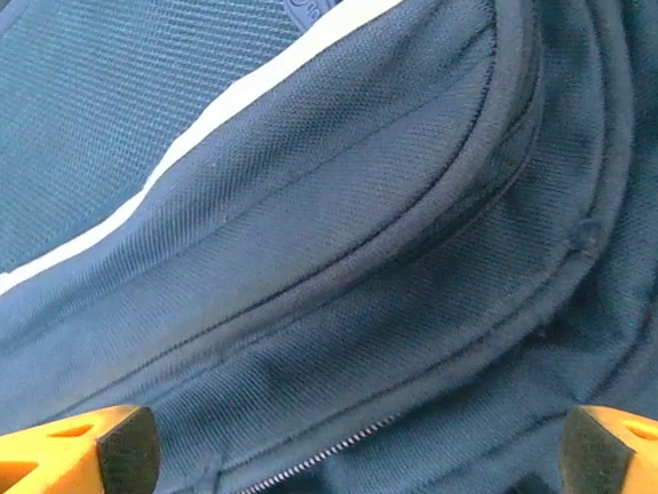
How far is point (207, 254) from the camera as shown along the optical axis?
0.120 meters

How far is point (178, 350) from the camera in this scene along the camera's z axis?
122mm

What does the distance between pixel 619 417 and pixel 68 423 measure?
89 millimetres

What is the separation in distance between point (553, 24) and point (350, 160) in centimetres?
5.1

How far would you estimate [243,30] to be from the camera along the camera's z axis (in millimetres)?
127

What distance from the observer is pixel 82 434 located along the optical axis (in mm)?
82

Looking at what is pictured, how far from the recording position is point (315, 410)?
117 mm

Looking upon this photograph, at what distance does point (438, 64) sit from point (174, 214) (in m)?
0.066

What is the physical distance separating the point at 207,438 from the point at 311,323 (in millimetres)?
38

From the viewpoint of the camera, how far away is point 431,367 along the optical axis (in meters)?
0.112

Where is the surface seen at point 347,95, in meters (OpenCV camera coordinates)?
(0.004, -0.030, 0.103)

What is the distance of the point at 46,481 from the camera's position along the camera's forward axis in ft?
0.223

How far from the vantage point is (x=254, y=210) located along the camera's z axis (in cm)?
11.6

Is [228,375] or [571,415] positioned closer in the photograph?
[571,415]

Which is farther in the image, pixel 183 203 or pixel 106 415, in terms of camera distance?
pixel 183 203

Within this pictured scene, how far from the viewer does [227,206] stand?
0.117 metres

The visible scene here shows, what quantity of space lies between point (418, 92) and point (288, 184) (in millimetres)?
33

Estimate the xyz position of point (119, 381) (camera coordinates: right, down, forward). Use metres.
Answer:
(-0.051, 0.033, 0.131)

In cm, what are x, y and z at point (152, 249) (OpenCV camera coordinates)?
(-4.1, 0.0, 12.5)

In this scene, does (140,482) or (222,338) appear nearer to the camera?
(140,482)

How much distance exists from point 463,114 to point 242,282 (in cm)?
5.8
